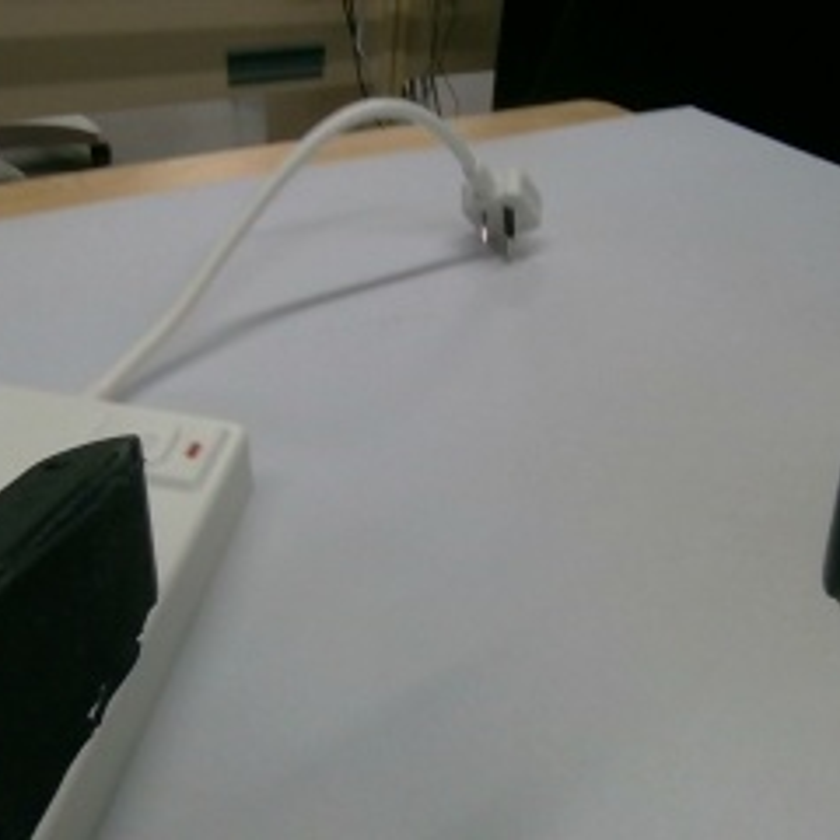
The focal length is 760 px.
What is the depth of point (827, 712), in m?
0.20
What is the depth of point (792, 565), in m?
0.24
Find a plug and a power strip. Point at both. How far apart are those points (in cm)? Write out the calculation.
Plug: at (498, 201), depth ≈ 37.9 cm
Power strip: at (26, 425), depth ≈ 22.8 cm
Difference in the image plane ≈ 19.5 cm
Depth difference = 37.9 − 22.8 = 15.1 cm
Straight-line distance = √(difference in the image plane² + depth difference²) = √(19.5² + 15.1²) = 24.7 cm
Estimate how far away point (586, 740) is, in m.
0.19
